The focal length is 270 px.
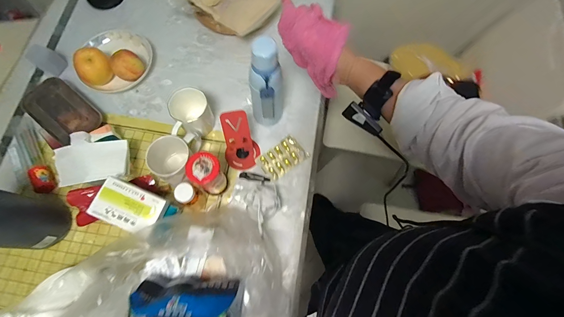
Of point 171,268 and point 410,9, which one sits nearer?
point 171,268

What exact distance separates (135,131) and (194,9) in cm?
37.7

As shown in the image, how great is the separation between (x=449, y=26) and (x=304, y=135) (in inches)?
37.67

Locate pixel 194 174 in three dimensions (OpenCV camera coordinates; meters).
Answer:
(-0.168, 0.030, 0.527)

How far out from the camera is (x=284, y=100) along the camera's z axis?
27.89 inches

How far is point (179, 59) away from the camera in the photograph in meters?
0.778

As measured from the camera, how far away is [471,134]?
0.335 metres

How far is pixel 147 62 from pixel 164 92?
0.103 m

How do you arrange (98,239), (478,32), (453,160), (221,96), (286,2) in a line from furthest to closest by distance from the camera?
(478,32) > (221,96) > (98,239) > (286,2) > (453,160)

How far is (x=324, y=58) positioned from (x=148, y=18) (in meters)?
0.670

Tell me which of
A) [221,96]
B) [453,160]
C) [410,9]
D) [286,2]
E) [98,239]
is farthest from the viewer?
[410,9]

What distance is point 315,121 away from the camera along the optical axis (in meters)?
0.738

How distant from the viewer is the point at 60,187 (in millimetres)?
637

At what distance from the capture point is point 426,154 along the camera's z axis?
39.6 centimetres

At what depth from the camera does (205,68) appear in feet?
2.569

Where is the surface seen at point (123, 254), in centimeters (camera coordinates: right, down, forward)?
(-25.9, 15.7, 44.7)

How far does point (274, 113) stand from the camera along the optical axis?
25.23 inches

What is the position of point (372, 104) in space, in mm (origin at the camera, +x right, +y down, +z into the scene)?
(150, -90, 452)

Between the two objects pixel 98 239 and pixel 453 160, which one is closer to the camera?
pixel 453 160

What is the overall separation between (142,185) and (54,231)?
19.9 cm

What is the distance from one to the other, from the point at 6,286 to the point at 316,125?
2.615 feet

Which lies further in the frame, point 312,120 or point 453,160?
point 312,120

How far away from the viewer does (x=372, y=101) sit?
0.450 metres
